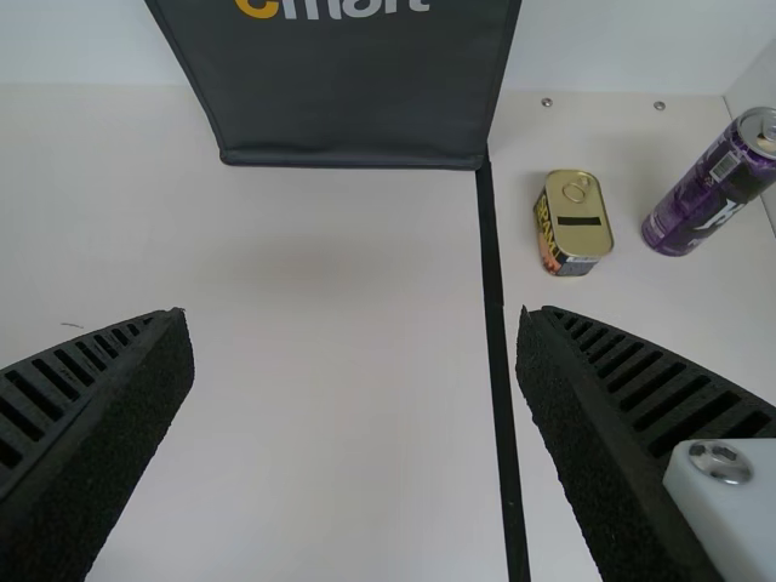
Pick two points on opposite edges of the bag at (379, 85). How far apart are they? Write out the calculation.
True size ~ 29.4 cm
Edge pixels: (190, 85), (500, 85)
Apparent size = 500 - 190 = 310 px
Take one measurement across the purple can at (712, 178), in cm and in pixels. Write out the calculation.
True size ~ 5.2 cm
Edge pixels: (696, 163), (742, 205)
Apparent size = sqrt((742 - 696)**2 + (205 - 163)**2) = 62 px
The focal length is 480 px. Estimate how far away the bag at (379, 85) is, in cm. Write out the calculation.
Depth = focal length * true size / apparent size = 480 * 29.4 / 310 = 45.5 cm
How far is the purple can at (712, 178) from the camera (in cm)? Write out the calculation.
Depth = focal length * true size / apparent size = 480 * 5.2 / 62 = 40.3 cm
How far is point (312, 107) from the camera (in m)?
0.475
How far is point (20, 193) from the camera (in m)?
0.528
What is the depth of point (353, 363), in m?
0.449
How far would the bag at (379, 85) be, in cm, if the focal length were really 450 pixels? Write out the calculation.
Depth = focal length * true size / apparent size = 450 * 29.4 / 310 = 42.7 cm
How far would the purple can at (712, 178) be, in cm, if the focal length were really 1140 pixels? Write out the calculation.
Depth = focal length * true size / apparent size = 1140 * 5.2 / 62 = 95.6 cm
